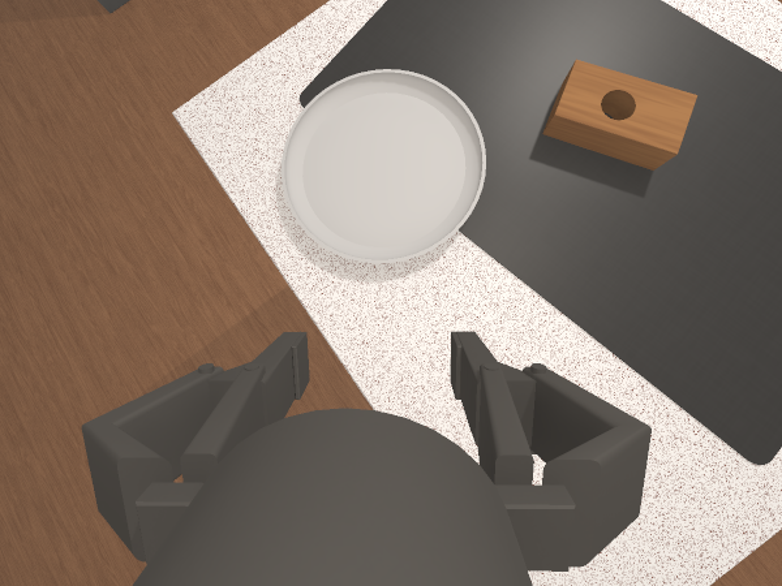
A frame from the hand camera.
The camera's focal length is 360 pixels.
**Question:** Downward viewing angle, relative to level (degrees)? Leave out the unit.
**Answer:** 83

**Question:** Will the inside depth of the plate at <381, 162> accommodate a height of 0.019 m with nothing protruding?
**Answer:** no

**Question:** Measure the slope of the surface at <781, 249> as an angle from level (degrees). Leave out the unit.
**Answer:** 0

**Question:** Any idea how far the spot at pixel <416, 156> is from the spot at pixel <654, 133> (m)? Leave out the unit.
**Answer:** 0.241

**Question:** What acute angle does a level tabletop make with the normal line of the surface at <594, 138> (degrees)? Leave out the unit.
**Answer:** 0

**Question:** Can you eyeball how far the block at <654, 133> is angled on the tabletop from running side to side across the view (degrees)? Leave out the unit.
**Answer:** 23

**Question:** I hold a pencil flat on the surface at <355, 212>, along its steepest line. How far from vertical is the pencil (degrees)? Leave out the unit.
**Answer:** 90

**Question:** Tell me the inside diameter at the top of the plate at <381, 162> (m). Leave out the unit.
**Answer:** 0.221

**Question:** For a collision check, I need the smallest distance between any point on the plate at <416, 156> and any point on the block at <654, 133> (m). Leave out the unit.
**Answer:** 0.071

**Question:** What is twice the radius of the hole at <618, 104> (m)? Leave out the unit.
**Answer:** 0.034

